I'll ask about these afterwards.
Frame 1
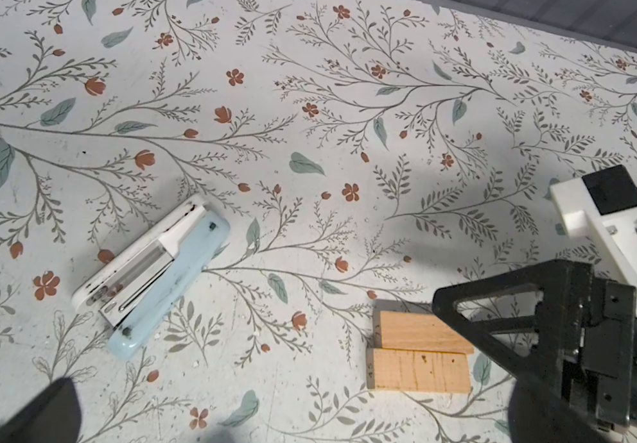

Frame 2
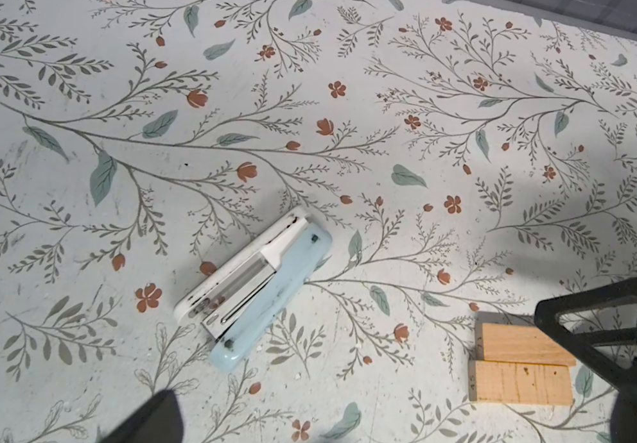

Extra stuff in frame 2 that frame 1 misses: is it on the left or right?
left

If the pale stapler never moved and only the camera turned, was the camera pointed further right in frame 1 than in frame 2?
yes

